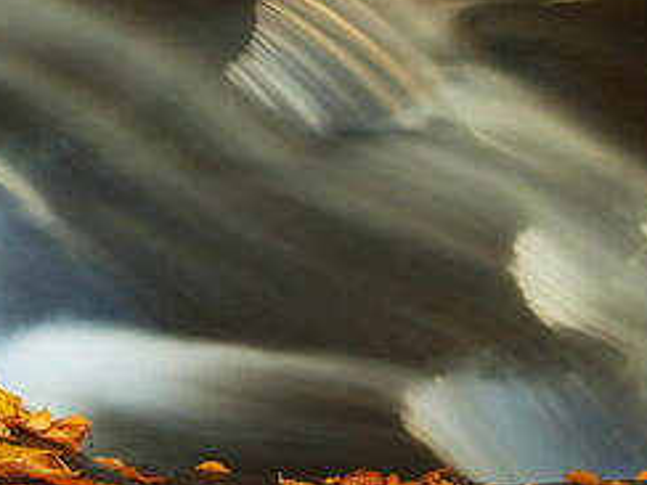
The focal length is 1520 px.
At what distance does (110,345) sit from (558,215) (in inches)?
70.3

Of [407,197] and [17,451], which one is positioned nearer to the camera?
[17,451]

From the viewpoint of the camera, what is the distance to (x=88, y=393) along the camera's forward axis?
4.25 metres

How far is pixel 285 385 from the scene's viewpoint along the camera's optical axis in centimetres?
446

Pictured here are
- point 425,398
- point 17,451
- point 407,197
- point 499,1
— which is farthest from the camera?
point 499,1

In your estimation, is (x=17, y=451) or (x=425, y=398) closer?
(x=17, y=451)

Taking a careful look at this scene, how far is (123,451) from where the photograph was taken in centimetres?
404

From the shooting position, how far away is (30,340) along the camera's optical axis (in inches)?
174

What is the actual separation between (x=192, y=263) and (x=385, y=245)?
69 centimetres

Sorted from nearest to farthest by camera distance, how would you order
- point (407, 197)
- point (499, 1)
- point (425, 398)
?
point (425, 398) < point (407, 197) < point (499, 1)

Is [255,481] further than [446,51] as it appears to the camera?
No

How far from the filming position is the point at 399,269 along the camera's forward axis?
501cm

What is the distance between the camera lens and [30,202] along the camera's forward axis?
483cm

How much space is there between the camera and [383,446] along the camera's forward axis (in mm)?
4260

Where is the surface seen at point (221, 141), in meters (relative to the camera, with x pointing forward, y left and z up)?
(5.30, 0.36, 0.35)

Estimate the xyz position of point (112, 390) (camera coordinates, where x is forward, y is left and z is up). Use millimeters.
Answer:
(4300, 591, -415)

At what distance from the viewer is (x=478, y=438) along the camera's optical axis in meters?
4.48

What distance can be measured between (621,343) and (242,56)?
1.72m

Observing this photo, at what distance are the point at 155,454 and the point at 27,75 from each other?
1.79 m

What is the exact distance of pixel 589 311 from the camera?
5090 mm

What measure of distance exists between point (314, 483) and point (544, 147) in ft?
7.01

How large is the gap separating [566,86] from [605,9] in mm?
619

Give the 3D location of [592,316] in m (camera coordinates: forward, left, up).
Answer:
(5.08, -0.90, -0.25)
